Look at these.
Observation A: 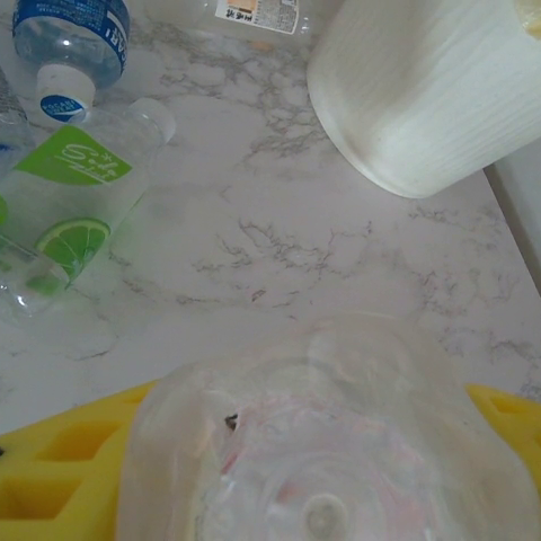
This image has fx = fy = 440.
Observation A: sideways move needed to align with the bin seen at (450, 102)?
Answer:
right by 0.097 meters
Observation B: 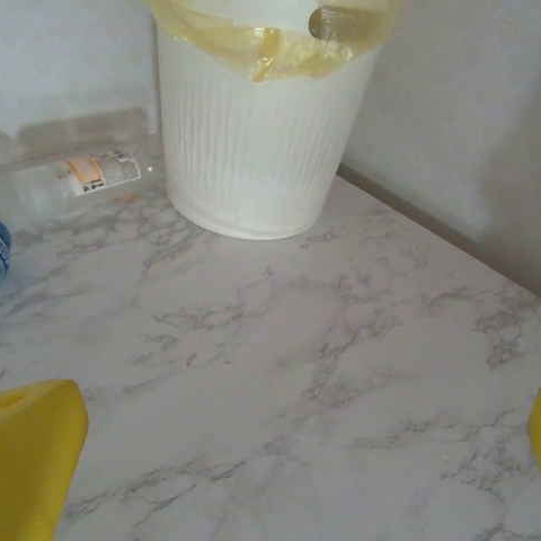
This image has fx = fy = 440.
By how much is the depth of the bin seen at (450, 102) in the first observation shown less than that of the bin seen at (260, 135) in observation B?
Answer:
0.090 meters
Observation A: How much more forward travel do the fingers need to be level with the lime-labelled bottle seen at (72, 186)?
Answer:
0.149 meters
